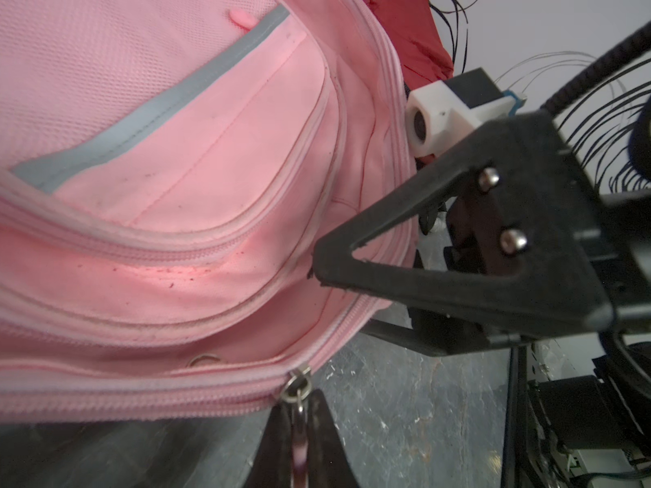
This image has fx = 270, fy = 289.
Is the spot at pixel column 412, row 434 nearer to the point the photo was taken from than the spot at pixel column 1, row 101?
No

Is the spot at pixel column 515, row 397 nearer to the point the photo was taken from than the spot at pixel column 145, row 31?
No

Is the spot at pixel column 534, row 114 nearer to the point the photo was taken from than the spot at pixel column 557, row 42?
Yes

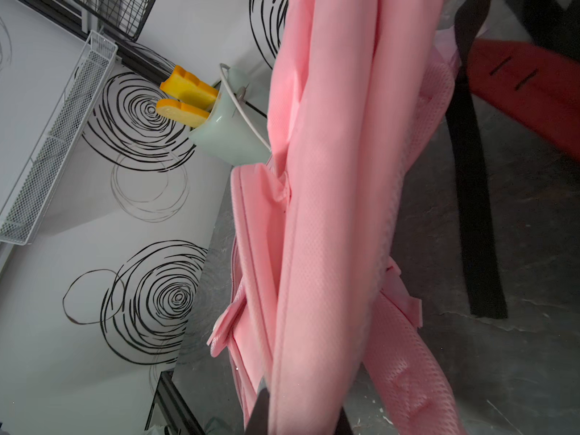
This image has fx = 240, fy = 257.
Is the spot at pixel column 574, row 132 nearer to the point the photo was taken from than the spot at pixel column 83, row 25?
Yes

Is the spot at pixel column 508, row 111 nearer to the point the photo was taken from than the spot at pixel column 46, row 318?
Yes

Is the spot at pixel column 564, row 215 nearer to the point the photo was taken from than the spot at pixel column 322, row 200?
No

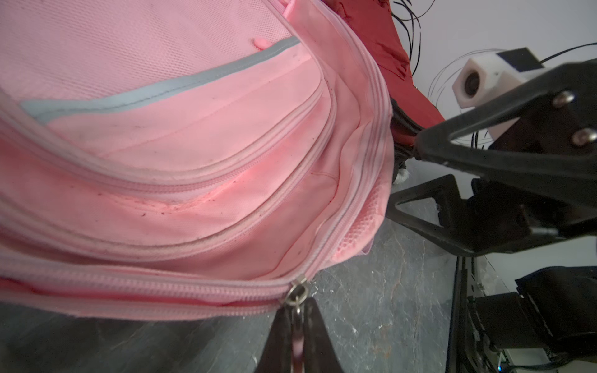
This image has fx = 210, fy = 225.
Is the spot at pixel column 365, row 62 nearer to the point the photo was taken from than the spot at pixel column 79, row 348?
No

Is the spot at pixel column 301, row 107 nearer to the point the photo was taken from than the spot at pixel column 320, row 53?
Yes

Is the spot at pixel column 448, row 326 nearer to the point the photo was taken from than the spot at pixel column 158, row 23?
No

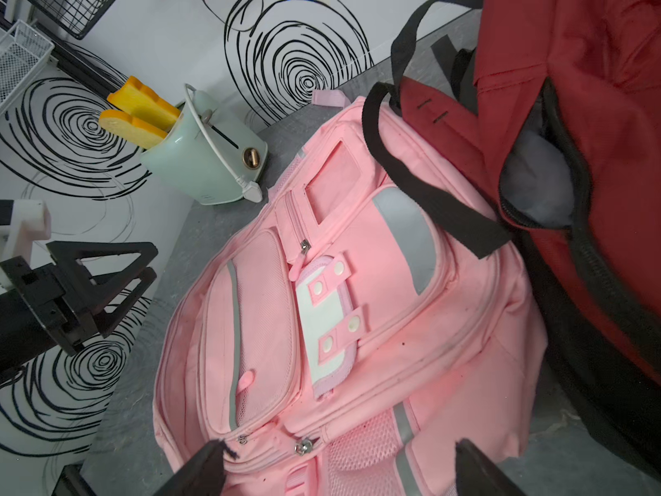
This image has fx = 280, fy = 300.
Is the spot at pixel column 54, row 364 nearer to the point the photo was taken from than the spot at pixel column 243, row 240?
No

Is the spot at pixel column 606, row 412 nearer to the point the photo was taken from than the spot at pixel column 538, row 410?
Yes

